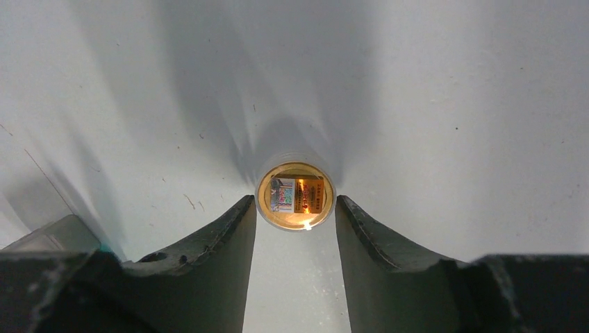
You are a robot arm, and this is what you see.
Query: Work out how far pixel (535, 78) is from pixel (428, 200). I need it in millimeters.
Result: Approximately 73 mm.
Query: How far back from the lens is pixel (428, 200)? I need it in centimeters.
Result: It's roughly 15.8 cm from the lens.
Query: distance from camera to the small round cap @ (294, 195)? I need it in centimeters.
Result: Approximately 14.0 cm.
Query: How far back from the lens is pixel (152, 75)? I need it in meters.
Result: It's about 0.137 m away.
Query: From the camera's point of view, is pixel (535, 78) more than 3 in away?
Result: yes
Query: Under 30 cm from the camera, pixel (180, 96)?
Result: yes
